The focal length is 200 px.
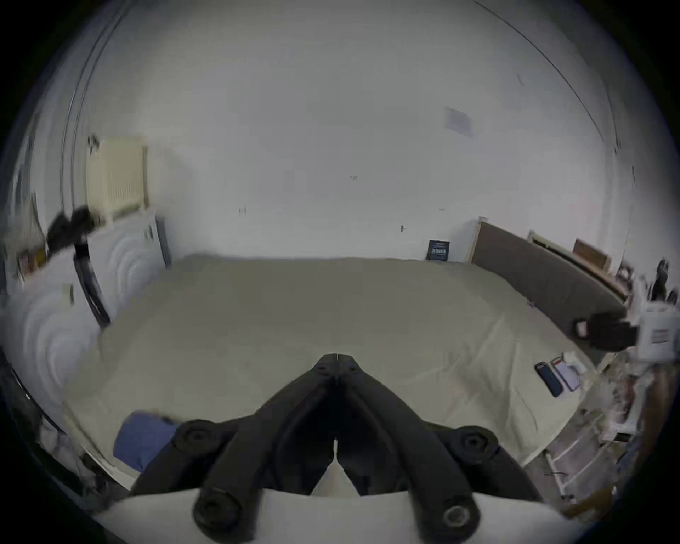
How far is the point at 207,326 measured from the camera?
0.560 meters

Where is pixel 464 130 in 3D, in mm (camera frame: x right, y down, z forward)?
(821, -943, 938)

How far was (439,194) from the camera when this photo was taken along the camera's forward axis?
1135 mm

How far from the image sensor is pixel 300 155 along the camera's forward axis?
0.967 metres

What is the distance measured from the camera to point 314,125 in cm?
89.5

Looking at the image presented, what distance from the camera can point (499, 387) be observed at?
1.288 feet

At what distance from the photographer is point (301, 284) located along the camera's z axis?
874 millimetres

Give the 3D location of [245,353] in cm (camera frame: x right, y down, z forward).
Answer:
(-26.3, 22.5, 48.7)

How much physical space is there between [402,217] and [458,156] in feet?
1.959

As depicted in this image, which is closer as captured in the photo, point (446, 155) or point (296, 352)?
point (296, 352)

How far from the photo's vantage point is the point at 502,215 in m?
1.227

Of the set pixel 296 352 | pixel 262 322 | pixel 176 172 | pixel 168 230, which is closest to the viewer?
pixel 296 352

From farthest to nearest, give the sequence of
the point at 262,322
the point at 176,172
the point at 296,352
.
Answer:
the point at 176,172, the point at 262,322, the point at 296,352

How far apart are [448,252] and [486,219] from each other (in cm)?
39.1

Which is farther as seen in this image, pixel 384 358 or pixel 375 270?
pixel 375 270

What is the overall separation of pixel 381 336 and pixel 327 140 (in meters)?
1.002

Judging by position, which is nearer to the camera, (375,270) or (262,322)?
(262,322)

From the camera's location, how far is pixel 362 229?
46.93 inches

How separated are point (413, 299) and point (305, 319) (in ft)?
1.482

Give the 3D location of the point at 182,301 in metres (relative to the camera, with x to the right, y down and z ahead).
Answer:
(-0.651, 0.117, 0.656)

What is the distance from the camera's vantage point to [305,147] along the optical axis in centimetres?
95.0

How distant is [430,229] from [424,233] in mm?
57

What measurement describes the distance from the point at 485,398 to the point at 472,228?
124.9 centimetres
